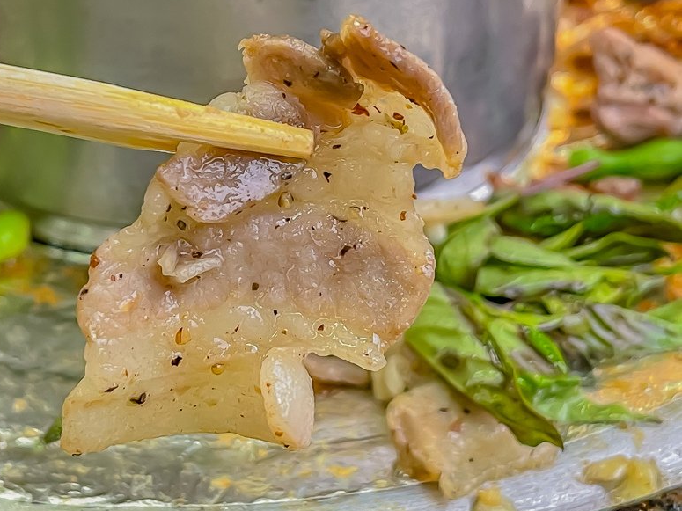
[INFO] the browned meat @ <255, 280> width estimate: 3.8 cm.
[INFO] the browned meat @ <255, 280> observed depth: 16.8 cm.
